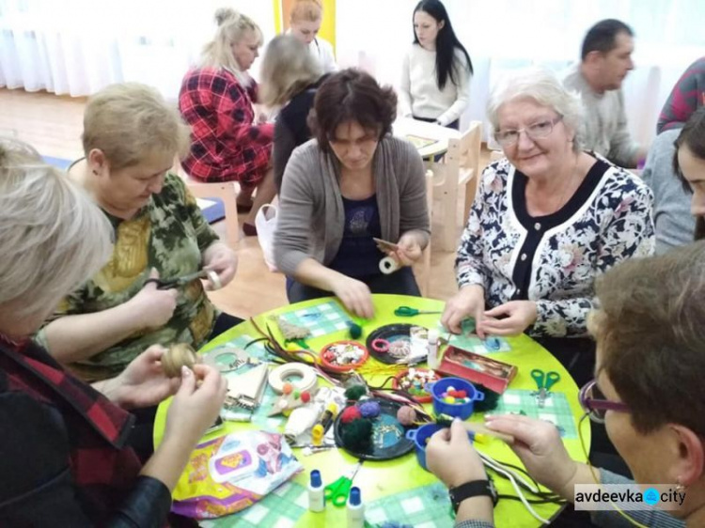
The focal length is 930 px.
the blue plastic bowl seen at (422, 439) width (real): 9 cm.
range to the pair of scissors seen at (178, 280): 185 cm.
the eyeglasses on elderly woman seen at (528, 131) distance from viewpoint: 182 cm.
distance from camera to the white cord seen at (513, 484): 143 cm.
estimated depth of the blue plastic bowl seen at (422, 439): 148 cm.
